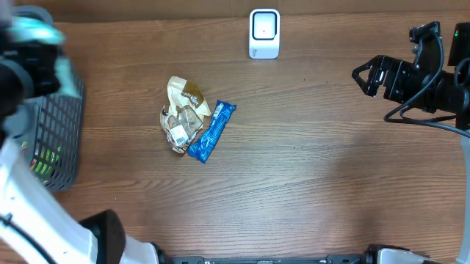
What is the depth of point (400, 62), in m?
0.530
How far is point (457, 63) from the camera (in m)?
0.462
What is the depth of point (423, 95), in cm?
51.2
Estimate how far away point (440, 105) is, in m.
0.493
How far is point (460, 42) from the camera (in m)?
0.457
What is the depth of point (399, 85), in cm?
54.2
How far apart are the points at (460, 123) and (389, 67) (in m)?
0.158
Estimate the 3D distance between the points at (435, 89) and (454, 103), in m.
0.079
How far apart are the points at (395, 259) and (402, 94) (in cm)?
29.8
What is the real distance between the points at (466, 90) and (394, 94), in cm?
14.1
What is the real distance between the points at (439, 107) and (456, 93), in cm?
8.6
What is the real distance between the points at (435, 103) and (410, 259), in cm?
26.0
